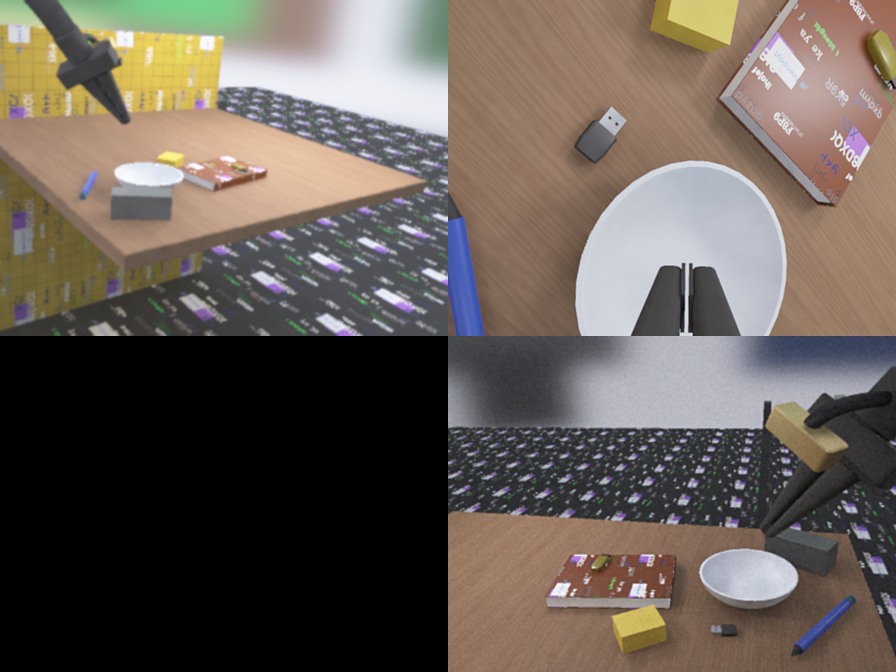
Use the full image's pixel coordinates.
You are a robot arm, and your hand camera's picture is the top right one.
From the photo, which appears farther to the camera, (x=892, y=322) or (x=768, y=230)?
(x=892, y=322)

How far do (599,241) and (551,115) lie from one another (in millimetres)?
73

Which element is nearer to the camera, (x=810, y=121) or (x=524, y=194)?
(x=524, y=194)

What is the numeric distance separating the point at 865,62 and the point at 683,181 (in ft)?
0.573

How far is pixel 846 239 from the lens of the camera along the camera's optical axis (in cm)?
34.7

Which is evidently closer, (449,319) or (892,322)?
(449,319)

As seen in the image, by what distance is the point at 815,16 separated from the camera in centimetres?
30.1

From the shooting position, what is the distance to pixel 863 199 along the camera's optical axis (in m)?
0.355

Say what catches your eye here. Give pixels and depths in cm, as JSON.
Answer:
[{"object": "plug", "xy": [600, 136], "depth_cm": 24.4}, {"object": "bowl", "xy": [675, 233], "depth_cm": 27.2}, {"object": "book", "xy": [815, 91], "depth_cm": 30.3}]

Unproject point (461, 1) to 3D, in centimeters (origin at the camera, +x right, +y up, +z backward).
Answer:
(-10.5, 8.3, -21.7)

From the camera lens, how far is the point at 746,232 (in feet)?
0.924

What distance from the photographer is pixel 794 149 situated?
296mm

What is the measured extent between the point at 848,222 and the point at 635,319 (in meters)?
0.189

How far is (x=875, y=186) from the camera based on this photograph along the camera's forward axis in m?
0.361

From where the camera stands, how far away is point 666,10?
248mm

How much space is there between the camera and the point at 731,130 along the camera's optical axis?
0.294m

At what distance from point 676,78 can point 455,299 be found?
0.172m

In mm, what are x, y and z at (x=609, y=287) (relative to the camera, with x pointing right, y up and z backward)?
(-36, -68, -250)
